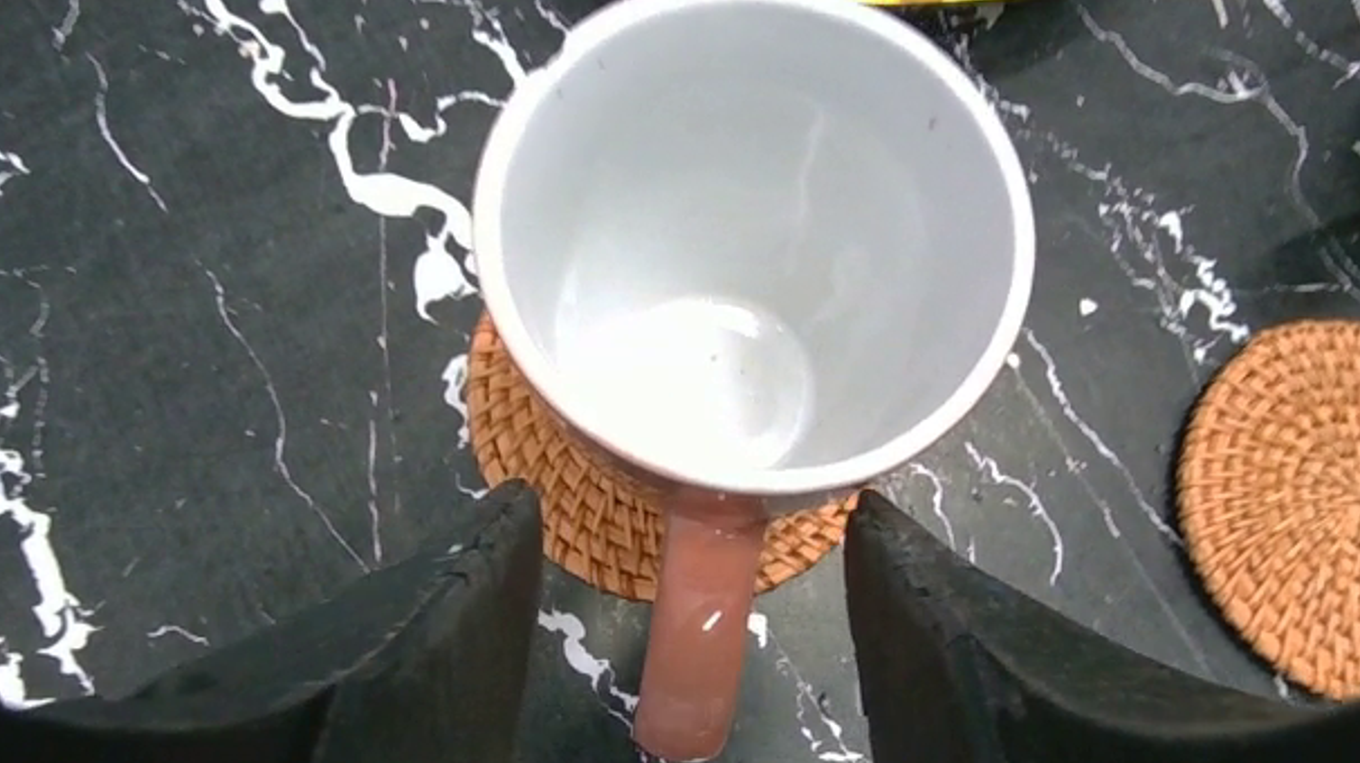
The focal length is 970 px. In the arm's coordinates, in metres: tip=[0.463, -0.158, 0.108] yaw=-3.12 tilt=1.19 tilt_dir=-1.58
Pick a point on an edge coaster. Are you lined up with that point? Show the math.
Edge coaster: pixel (600, 519)
Where the gripper would land if it went straight down: (689, 508)
Offset right in the picture ≈ -0.017 m
Offset up in the picture ≈ 0.014 m
Picture right, in the arm's axes = (cos(yaw), sin(yaw)) = (cos(-3.12), sin(-3.12)) = (-1.000, -0.022)
Picture up, in the arm's axes = (-sin(yaw), cos(yaw)) = (0.022, -1.000)
Move = offset right * picture right + offset up * picture up = -0.017 * (-1.000, -0.022) + 0.014 * (0.022, -1.000) = (0.017, -0.014) m
Goal = tip + move = (0.463, -0.158) + (0.017, -0.014) = (0.480, -0.172) m
Length of the move = sqrt(0.017^2 + (-0.014)^2) = 0.022 m
Lined up (within 0.02 m)? 0.022 >= 0.02, so no
